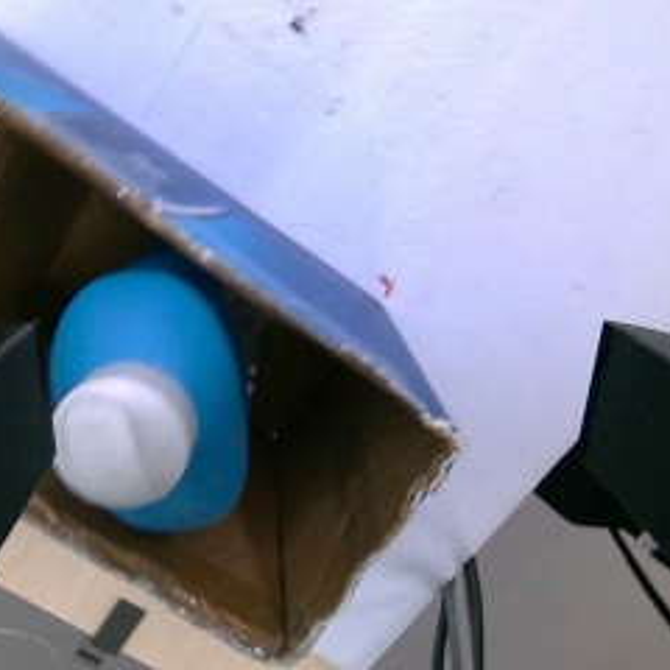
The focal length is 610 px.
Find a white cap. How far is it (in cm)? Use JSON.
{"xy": [124, 417], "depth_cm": 12.9}
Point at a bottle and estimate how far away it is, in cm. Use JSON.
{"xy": [146, 358], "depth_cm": 14.6}
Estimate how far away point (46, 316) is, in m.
0.29
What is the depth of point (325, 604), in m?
0.18
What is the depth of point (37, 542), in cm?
38.1
